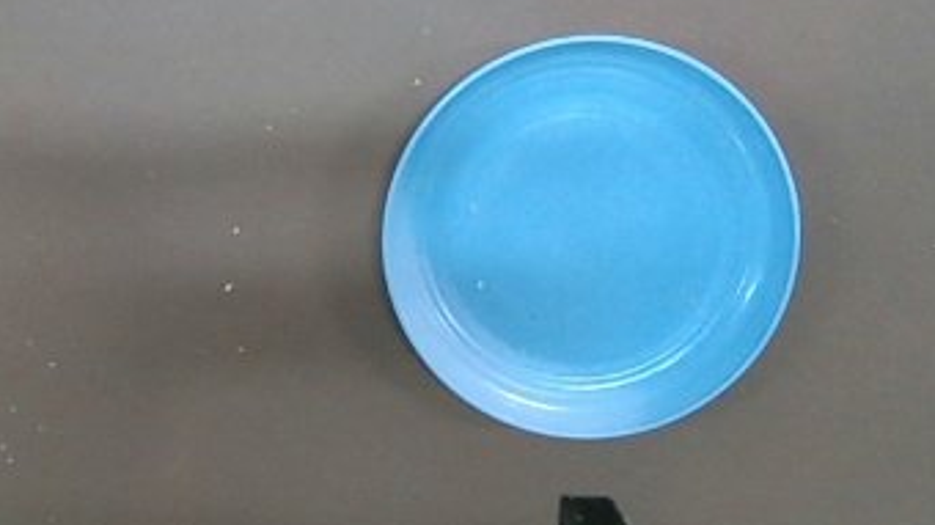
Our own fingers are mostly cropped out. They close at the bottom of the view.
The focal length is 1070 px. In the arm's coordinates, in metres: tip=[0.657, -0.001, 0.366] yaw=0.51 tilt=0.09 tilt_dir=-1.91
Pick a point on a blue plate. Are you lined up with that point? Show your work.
Blue plate: pixel (589, 207)
Where the gripper would land: (346, 128)
Gap right in the picture ≈ 0.120 m
Gap up in the picture ≈ -0.040 m
Picture right, in the arm's axes = (cos(yaw), sin(yaw)) = (cos(0.51), sin(0.51)) = (0.873, 0.488)
Picture up, in the arm's axes = (-sin(yaw), cos(yaw)) = (-0.488, 0.873)
Move = gap right × picture right + gap up × picture up = 0.120 × (0.873, 0.488) + (-0.040) × (-0.488, 0.873) = (0.124, 0.024) m
Goal = tip + move = (0.657, -0.001) + (0.124, 0.024) = (0.781, 0.023) m
Length of the move = √(0.124² + 0.024²) = 0.126 m
Lined up (within 0.02 m)? 0.126 ≥ 0.02, so no
